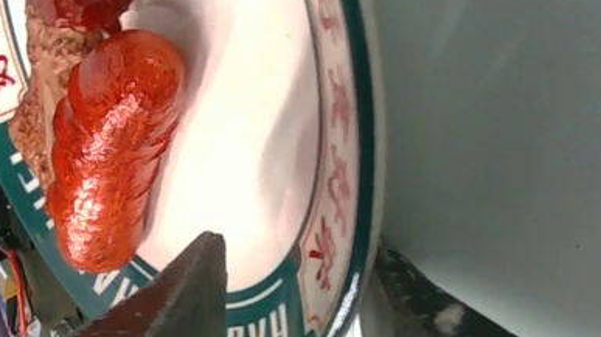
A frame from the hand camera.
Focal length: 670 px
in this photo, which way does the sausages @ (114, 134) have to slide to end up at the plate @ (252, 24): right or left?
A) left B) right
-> B) right
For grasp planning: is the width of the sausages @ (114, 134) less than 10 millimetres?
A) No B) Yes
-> A) No
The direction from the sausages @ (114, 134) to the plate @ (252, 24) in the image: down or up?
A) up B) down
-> A) up
